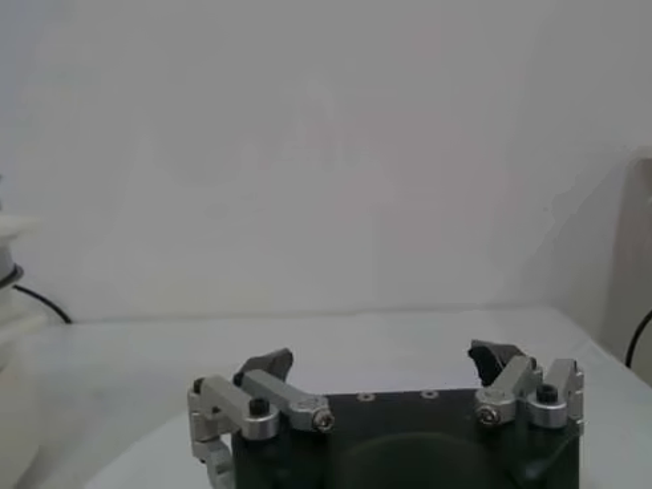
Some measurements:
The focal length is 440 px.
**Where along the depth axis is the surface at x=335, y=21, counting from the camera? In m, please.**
About 0.56m

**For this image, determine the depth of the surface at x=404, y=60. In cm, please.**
About 56cm

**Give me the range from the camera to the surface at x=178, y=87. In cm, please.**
About 60cm

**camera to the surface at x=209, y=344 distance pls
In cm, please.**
About 57cm

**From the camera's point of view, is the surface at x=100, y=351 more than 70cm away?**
No

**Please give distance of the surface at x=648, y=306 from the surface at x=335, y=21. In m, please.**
About 0.58m

